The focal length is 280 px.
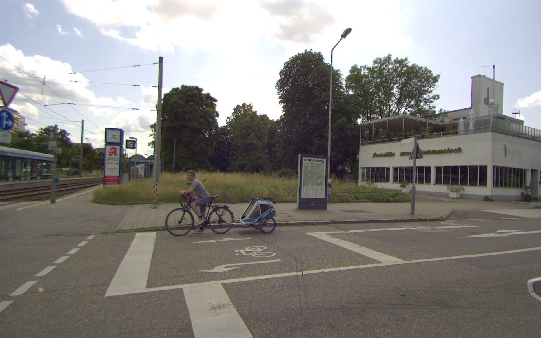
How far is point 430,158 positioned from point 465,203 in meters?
7.90

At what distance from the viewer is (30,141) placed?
72156 mm

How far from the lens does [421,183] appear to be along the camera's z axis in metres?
24.9

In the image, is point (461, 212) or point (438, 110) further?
point (438, 110)

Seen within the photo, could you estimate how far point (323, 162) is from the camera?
1250cm

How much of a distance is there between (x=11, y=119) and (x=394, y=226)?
12.0 meters

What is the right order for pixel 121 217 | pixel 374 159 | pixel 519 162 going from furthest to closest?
pixel 374 159 → pixel 519 162 → pixel 121 217

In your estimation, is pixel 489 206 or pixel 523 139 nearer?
pixel 489 206

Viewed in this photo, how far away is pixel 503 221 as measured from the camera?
10.8 metres

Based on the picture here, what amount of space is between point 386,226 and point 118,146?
14.4 m

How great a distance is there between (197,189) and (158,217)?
2296mm

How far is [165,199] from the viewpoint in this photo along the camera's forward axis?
12.6 metres

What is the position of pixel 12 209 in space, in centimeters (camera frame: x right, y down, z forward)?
(-887, 126, 947)

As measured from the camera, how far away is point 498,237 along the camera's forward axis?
287 inches

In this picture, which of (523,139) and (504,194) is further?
(523,139)

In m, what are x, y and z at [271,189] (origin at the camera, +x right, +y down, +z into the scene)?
(-0.08, 0.97, 14.97)

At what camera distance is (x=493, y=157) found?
2069 cm

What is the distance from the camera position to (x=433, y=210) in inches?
510

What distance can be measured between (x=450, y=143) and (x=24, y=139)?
92.9 meters

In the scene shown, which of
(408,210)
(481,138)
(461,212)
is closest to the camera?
(408,210)

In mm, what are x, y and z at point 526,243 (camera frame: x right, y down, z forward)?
(6059, 1665, 6610)

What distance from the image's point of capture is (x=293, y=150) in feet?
124

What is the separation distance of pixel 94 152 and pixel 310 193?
8252 cm
